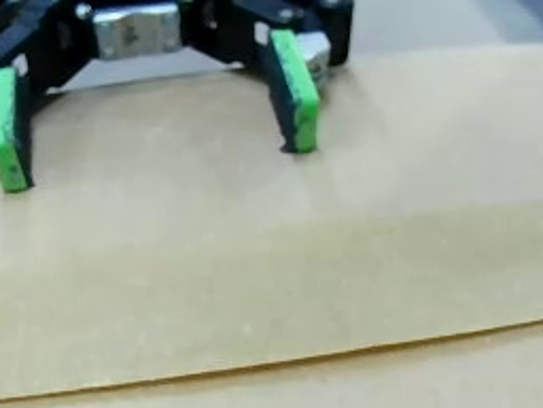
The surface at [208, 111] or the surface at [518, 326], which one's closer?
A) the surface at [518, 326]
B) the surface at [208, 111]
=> A
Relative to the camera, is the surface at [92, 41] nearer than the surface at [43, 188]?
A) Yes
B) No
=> B
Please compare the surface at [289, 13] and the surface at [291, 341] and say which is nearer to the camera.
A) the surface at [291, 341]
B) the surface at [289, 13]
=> A
